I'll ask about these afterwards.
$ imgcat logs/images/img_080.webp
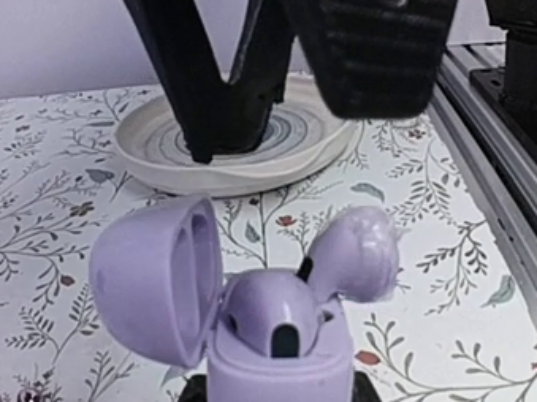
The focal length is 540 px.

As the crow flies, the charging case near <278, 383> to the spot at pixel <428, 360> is 6.8 inches.
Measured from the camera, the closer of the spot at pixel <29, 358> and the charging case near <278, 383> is the charging case near <278, 383>.
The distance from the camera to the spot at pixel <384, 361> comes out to 8.6 inches.
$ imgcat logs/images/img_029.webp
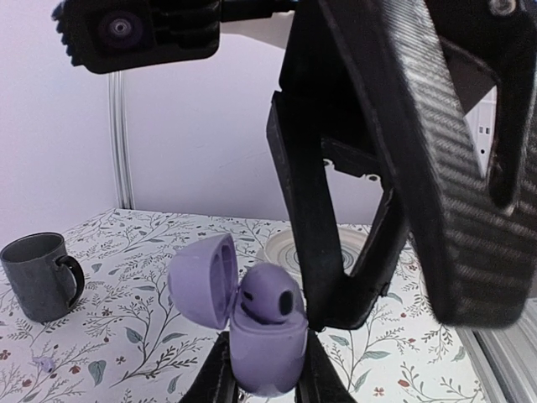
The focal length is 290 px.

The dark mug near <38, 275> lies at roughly 9.3 inches from the camera.
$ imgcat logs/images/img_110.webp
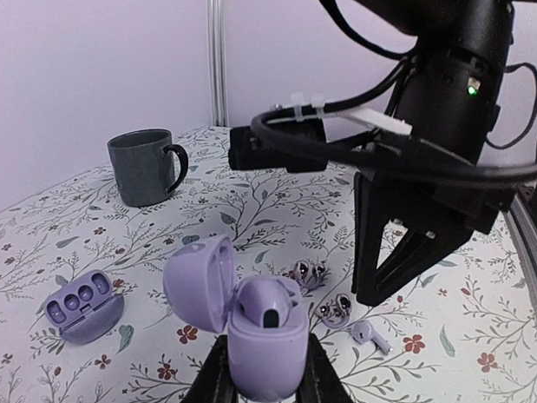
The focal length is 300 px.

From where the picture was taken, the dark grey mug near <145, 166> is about 13.6 inches away.
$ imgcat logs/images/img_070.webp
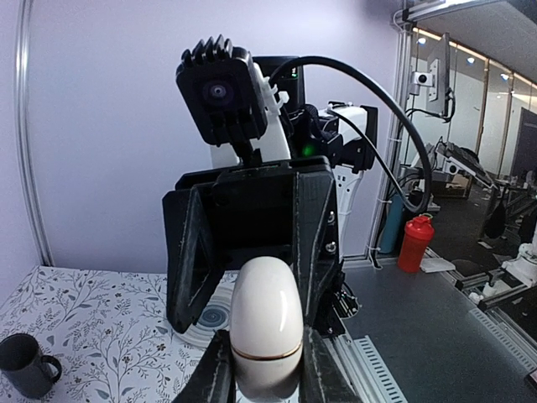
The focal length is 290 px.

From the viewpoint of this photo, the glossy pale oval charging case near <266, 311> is 3.0 inches away.
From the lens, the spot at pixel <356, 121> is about 17.2 inches away.
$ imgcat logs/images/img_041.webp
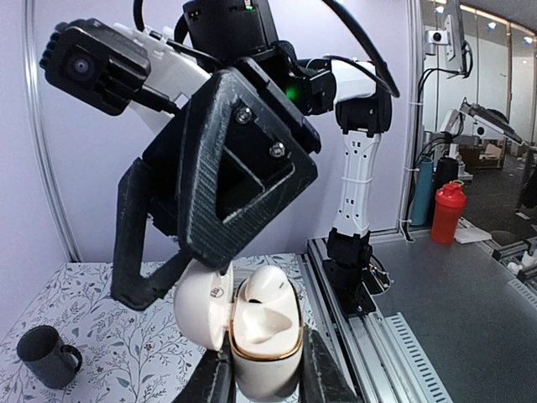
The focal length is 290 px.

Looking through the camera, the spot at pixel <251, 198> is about 4.1 inches away.
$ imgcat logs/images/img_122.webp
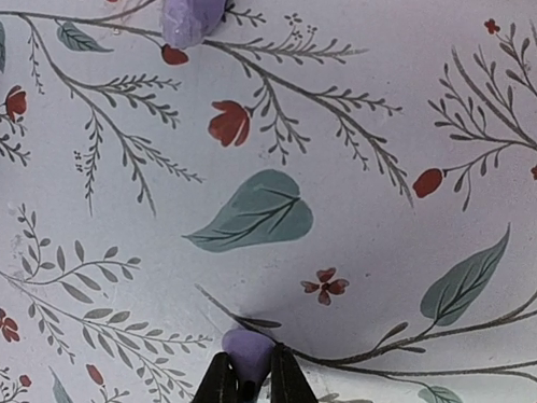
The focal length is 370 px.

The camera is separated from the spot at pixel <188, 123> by 3.7 inches.
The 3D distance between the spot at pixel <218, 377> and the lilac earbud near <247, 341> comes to 0.8 inches.
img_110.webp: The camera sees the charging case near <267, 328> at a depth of 2.5 inches.
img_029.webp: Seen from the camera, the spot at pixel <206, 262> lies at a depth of 2.6 inches.
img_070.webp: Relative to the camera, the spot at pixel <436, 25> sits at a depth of 23.3 inches.
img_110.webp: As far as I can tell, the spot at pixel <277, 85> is 27.9 inches from the camera.
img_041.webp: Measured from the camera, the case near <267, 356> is 2.6 inches away.
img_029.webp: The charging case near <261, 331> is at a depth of 2.4 inches.
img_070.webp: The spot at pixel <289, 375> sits 2.9 inches from the camera.
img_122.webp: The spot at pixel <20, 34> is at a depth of 3.8 inches.
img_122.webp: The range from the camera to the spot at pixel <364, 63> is 3.3 inches.
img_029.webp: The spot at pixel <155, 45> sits 3.2 inches from the camera.
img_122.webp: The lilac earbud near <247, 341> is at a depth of 3.8 inches.
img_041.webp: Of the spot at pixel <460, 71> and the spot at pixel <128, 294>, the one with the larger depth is the spot at pixel <460, 71>.
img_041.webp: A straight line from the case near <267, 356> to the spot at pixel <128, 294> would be 2.4 inches long.
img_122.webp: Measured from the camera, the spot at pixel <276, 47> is 3.4 inches away.
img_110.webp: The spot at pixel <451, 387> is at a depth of 5.7 inches.
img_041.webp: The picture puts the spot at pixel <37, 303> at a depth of 21.0 inches.
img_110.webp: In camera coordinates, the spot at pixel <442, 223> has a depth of 5.1 inches.
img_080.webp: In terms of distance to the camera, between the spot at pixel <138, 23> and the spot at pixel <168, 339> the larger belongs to the spot at pixel <138, 23>.
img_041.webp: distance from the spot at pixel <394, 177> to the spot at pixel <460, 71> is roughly 13.7 inches
